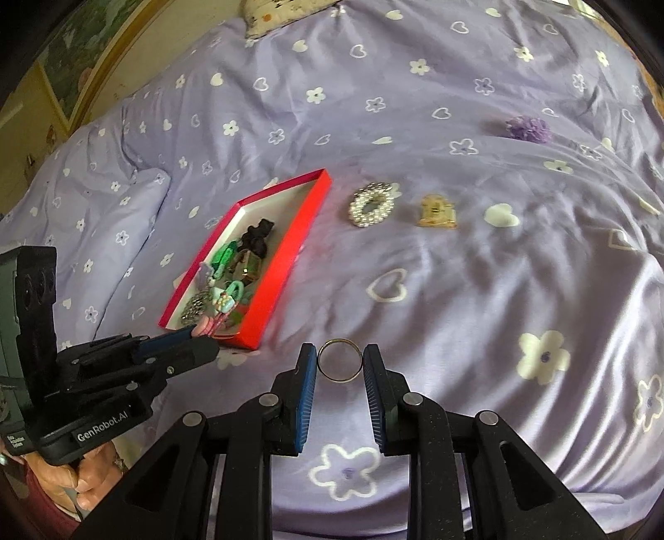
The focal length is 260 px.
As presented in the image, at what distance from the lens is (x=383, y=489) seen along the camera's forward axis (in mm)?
113

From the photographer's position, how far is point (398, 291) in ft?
0.680

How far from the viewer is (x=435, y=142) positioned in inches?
12.96

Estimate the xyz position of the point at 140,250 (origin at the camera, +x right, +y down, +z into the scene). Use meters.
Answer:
(-0.617, -0.109, 0.621)

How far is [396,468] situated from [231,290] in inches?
10.02

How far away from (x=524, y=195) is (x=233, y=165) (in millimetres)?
623

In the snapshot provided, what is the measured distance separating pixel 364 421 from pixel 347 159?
39.0 cm

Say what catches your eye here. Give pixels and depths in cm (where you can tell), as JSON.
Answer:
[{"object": "purple bedspread", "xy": [498, 290], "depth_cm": 16.7}, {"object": "folded quilt bulge", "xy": [103, 216]}, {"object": "thin metal ring", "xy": [339, 359]}, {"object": "pillow", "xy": [290, 10]}]

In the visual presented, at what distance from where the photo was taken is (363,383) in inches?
6.13

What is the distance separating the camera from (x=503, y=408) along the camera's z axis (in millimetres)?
112

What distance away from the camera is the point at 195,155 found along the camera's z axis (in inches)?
23.76

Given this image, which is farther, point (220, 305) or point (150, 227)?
point (150, 227)

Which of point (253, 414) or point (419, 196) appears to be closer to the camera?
point (253, 414)

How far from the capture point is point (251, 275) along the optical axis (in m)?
0.297

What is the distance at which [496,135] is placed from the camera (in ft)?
0.980

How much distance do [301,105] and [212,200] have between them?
31.8 centimetres

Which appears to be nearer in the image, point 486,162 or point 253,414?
point 253,414

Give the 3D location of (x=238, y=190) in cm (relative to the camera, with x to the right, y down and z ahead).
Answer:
(-22.5, -21.6, 52.7)
